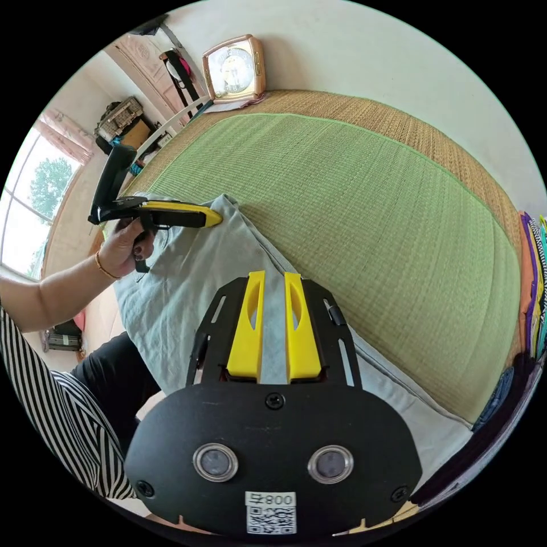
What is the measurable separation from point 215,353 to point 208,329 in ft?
0.049

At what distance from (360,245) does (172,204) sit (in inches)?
10.74

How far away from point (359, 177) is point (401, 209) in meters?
0.086

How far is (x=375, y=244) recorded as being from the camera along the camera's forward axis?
0.183 meters

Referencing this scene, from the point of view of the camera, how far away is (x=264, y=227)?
230 mm

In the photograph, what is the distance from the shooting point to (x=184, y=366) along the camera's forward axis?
19.7 centimetres

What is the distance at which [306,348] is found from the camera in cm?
6.9

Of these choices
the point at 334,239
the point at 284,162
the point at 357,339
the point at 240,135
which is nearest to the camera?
the point at 357,339

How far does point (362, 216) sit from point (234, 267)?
19.4 centimetres

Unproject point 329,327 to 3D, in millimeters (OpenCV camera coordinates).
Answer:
(29, 25, 77)

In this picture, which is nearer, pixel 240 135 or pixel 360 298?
pixel 360 298

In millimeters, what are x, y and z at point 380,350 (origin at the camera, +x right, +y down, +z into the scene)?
(128, 85, 155)

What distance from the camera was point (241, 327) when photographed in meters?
0.076

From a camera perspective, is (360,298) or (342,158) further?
(342,158)

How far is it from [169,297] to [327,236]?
259 millimetres

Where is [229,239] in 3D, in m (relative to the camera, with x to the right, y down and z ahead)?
(-0.064, -0.058, 0.226)

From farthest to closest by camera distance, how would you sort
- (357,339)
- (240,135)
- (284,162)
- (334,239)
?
(240,135), (284,162), (334,239), (357,339)

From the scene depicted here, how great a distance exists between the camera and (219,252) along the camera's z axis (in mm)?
228

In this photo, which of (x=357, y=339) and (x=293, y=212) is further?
(x=293, y=212)

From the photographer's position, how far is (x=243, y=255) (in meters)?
0.217

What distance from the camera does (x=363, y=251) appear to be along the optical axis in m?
0.186

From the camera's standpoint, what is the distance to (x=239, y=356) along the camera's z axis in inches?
2.54

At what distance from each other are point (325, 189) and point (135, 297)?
39.3cm
